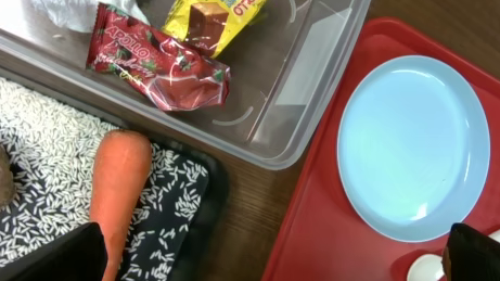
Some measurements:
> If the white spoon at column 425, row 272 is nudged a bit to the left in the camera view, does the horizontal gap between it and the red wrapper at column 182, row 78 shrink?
yes
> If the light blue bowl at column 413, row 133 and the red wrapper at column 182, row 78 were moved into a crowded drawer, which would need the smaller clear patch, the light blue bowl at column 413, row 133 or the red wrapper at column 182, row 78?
the red wrapper
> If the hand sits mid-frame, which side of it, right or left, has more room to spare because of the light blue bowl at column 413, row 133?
left
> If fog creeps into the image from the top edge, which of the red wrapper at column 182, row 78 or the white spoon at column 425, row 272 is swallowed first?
the red wrapper
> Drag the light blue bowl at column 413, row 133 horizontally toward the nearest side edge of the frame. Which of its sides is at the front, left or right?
right
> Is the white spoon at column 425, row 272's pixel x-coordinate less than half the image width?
no
